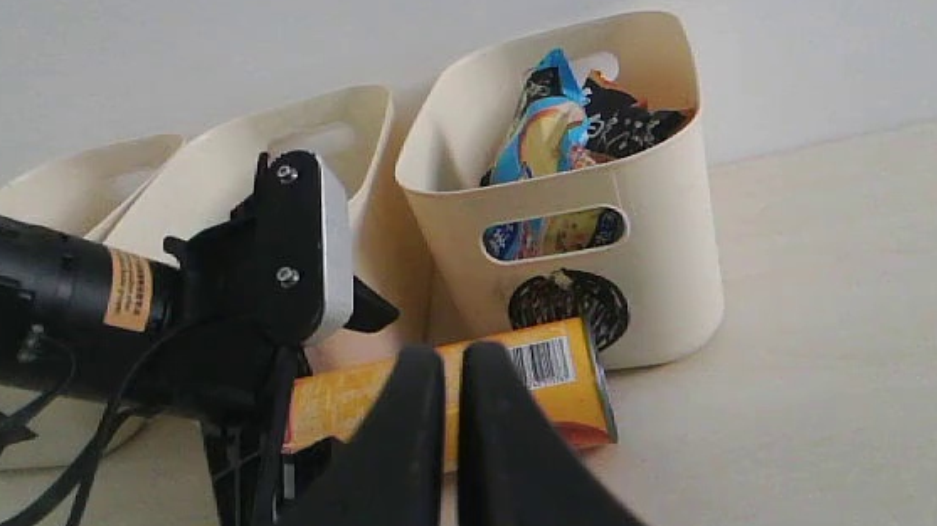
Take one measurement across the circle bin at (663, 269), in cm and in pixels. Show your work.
Physical span ≈ 16.1 cm
Edges: (418, 220), (707, 179)
Apparent span = √((707 - 418)² + (220 - 179)²) = 292 px
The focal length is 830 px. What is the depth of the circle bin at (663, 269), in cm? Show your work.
Depth = focal length × physical span / apparent span = 830 × 16.1 / 292 = 45.8 cm
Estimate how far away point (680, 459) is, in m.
0.420
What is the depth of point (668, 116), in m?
0.484
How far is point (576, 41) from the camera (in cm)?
63.5
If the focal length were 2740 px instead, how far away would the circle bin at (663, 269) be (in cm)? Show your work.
Depth = focal length × physical span / apparent span = 2740 × 16.1 / 292 = 151.1 cm
